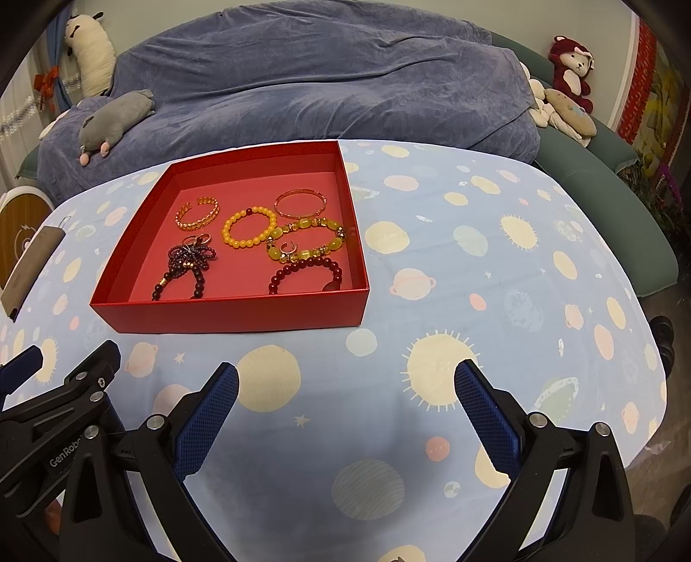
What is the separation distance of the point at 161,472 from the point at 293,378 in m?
0.153

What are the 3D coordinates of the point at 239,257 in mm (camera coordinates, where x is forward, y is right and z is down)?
(253, -108, -34)

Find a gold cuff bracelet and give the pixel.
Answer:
(198,214)

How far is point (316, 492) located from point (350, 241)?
0.669ft

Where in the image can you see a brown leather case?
(30, 266)

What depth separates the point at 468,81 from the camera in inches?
32.34

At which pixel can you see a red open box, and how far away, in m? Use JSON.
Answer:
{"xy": [229, 314], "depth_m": 0.181}

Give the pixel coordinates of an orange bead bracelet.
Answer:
(249, 227)

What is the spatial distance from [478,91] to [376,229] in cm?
109.1

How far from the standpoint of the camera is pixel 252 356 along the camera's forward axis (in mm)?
198

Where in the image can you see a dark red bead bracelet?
(307, 273)

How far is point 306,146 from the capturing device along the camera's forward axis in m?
0.314

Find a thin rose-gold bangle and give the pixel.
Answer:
[300, 203]

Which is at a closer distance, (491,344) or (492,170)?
(491,344)

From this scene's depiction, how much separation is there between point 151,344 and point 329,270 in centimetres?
18.3

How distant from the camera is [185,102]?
0.858 meters

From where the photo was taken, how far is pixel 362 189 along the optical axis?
329 mm

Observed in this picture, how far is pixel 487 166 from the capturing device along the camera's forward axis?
41.4 cm

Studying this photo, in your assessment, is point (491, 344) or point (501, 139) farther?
point (501, 139)

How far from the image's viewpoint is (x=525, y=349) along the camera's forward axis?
0.208m

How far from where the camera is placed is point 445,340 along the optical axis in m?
0.213

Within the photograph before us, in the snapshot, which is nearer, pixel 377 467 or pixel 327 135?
pixel 377 467

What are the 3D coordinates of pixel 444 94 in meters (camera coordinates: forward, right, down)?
(0.805, 0.389, -0.781)
